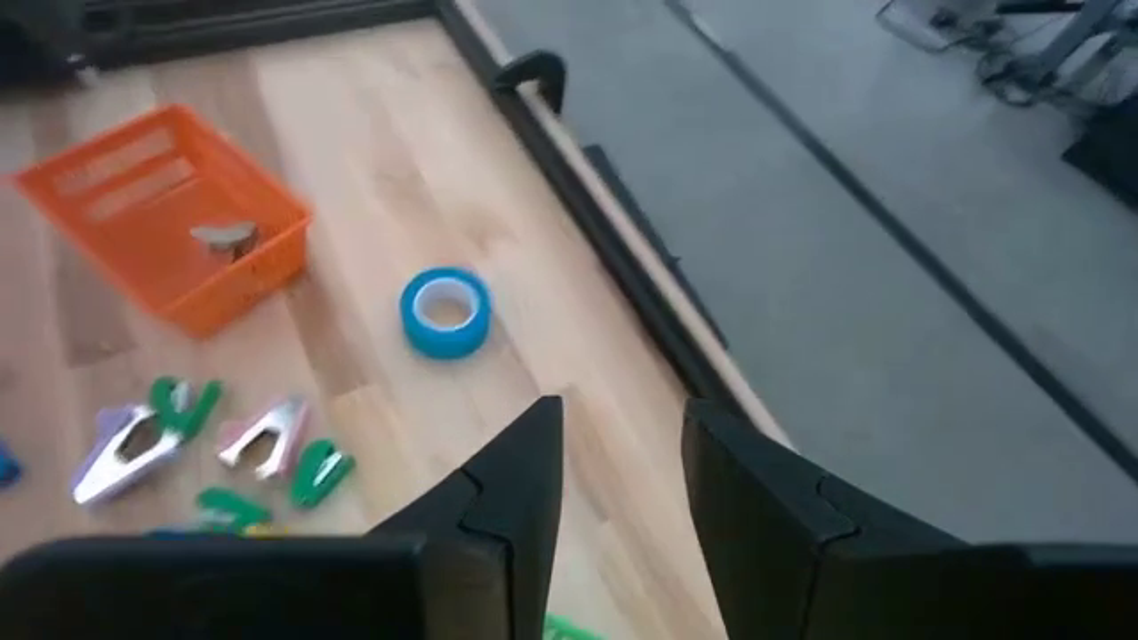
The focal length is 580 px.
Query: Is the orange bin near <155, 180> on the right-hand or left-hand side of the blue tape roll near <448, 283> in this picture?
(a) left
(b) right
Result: a
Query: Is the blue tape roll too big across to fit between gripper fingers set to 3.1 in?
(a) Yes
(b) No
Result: b
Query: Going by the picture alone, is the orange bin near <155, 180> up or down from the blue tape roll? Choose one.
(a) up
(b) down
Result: a
